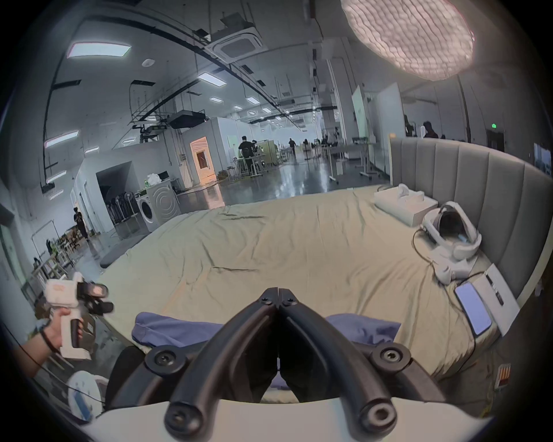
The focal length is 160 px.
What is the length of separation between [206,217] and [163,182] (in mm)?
2088

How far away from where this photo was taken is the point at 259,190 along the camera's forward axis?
3933 mm

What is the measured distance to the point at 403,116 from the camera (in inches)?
65.28

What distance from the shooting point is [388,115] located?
214.8cm

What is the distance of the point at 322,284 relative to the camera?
41.9 centimetres

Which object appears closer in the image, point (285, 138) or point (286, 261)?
point (286, 261)

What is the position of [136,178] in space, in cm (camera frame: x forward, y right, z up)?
(507.0, -586.3, 180.1)

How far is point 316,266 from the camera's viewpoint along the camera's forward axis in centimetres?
49.3

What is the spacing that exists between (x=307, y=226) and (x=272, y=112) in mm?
7580

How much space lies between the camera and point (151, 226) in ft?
8.117

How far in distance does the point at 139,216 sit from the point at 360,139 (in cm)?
758.9

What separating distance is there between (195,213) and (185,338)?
123.3 cm

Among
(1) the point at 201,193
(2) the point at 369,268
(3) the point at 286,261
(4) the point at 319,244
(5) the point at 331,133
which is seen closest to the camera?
(2) the point at 369,268

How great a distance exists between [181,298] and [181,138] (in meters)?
8.779

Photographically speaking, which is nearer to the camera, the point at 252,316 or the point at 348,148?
the point at 252,316

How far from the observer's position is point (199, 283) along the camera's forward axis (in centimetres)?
50.6

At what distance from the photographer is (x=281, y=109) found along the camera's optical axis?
20.459 ft

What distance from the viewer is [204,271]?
565mm

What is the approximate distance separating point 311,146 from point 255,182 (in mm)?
3271

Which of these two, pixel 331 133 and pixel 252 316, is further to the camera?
pixel 331 133

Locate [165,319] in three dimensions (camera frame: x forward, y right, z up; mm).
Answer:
(362, -335, -296)

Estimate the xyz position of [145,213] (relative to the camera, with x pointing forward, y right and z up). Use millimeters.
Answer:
(2394, -2406, 145)

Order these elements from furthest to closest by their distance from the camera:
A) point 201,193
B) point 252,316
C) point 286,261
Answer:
point 201,193
point 286,261
point 252,316
